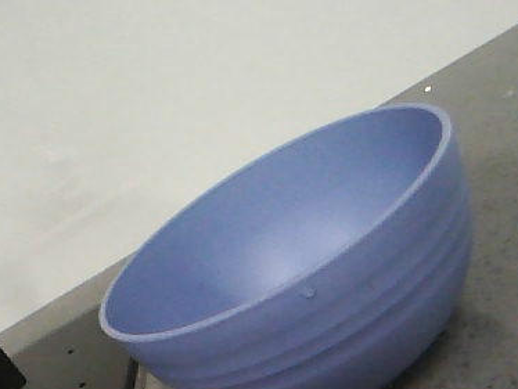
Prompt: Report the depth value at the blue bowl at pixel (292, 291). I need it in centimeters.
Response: It's roughly 19.1 centimeters from the lens.

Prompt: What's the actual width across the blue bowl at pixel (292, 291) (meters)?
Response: Around 0.119 meters across.

